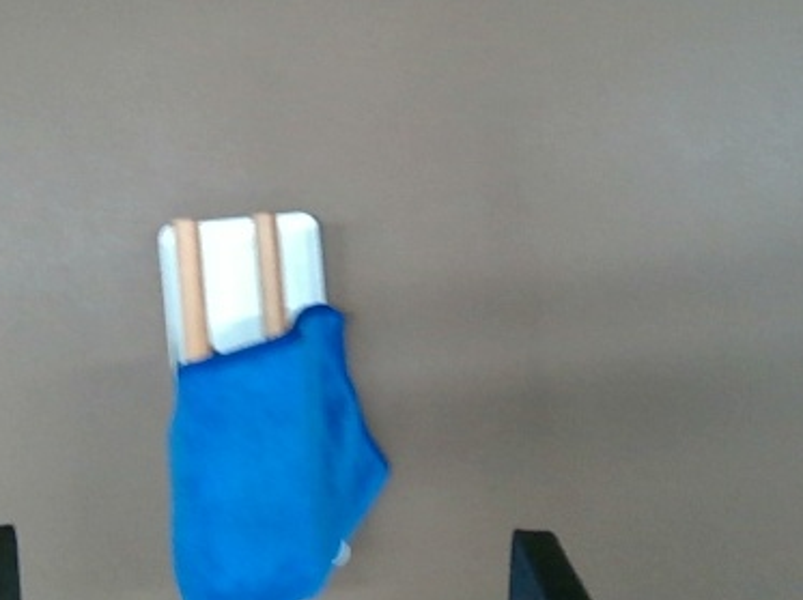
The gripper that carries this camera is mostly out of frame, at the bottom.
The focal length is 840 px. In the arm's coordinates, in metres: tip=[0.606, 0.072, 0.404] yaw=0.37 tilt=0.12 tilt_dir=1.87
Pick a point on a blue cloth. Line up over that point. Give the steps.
Blue cloth: pixel (278, 469)
Going straight down, the gripper lands at: (296, 390)
Gap right in the picture ≈ -0.011 m
Gap up in the picture ≈ -0.043 m
Picture right, in the arm's axes = (cos(yaw), sin(yaw)) = (cos(0.37), sin(0.37)) = (0.932, 0.362)
Picture up, in the arm's axes = (-sin(yaw), cos(yaw)) = (-0.362, 0.932)
Move = gap right · picture right + gap up · picture up = -0.011 · (0.932, 0.362) + (-0.043) · (-0.362, 0.932) = (0.005, -0.044) m
New position = tip + move = (0.606, 0.072) + (0.005, -0.044) = (0.611, 0.028) m
Distance to move = √(0.005² + (-0.044)²) = 0.044 m
Lined up already (within 0.02 m)? 0.044 ≥ 0.02, so no
